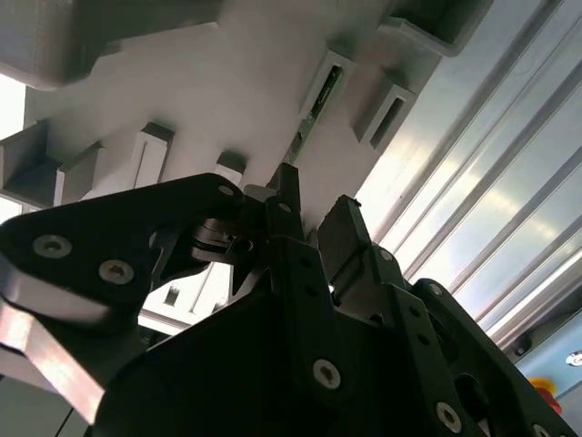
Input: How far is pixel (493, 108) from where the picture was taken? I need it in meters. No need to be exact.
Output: In this image, the depth of pixel (493, 108) is roughly 0.21 meters.
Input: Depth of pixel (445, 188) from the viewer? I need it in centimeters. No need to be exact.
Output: Pixel (445, 188) appears at a camera distance of 24 centimeters.
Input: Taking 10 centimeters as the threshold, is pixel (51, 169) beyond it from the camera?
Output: yes
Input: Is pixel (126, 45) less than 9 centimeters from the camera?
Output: no
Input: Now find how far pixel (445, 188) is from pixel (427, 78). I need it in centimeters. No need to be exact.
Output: The estimated distance from pixel (445, 188) to pixel (427, 78) is 8 centimeters.
